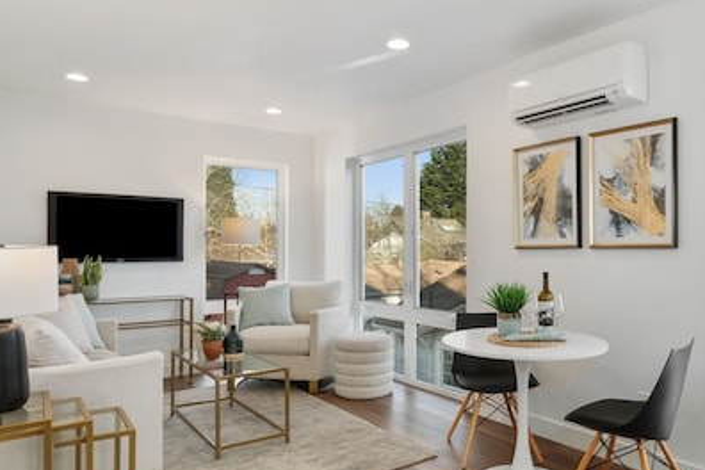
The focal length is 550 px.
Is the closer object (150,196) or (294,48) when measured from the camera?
(294,48)

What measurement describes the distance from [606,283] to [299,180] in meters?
3.91

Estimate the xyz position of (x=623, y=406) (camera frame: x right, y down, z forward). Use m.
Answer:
(1.33, 0.84, 2.51)

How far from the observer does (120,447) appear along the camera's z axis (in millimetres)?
2399

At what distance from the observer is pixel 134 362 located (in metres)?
2.63

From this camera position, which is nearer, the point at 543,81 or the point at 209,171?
the point at 543,81

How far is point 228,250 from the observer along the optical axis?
19.4 ft

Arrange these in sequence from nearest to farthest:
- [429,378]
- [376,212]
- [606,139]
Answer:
[606,139]
[429,378]
[376,212]

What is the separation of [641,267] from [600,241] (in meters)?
0.30

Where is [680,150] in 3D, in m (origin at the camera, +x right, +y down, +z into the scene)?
(1.72, -0.45, 2.68)

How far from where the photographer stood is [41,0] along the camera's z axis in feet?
10.3

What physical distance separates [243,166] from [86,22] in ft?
8.94

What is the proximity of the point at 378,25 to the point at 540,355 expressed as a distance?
207 cm

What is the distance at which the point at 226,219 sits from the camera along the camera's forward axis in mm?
5513

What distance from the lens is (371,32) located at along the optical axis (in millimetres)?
3325

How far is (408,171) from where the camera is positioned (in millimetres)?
4976

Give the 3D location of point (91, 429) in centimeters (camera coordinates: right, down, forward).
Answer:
(-96, 73, 218)

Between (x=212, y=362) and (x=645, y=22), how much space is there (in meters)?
3.41

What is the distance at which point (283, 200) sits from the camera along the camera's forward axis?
245 inches

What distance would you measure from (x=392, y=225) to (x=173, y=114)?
2.33m

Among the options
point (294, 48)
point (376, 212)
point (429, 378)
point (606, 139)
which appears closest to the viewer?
point (606, 139)

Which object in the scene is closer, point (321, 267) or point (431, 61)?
point (431, 61)

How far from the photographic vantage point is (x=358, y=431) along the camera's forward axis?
3582mm
